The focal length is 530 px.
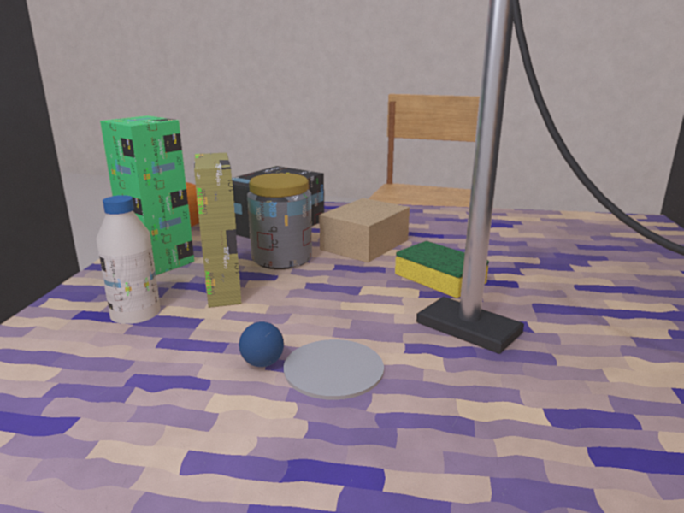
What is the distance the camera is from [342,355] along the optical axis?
0.528m

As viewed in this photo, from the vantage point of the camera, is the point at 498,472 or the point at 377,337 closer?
the point at 498,472

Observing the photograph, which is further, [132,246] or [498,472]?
[132,246]

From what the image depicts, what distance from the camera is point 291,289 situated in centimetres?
67.9

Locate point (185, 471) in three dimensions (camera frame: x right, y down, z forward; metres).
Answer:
(-0.115, 0.158, 0.389)

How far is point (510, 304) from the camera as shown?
2.099 feet

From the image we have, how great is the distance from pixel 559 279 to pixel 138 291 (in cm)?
53.3

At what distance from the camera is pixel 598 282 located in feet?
2.297

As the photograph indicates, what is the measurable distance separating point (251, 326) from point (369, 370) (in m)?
0.120

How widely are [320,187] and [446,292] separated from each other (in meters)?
0.340

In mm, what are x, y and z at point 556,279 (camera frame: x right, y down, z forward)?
(288, 30, 710)

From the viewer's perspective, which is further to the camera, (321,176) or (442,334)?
(321,176)

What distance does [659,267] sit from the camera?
749 millimetres

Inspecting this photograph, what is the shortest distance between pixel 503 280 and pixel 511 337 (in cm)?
17.2

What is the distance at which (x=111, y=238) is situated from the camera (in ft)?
1.836

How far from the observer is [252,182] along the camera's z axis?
0.713 m

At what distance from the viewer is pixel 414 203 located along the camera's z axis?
2094 mm
